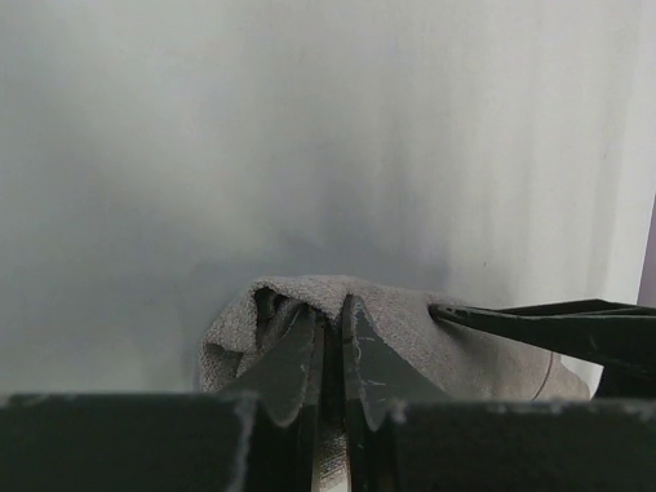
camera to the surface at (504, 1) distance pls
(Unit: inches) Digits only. 8.6
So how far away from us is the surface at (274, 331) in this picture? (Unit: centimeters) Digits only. 13.6
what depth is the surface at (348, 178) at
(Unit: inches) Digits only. 6.5
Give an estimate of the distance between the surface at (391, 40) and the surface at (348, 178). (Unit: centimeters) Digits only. 4.9
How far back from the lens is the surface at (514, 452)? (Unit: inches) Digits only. 1.2
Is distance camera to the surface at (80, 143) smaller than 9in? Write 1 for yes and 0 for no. 1
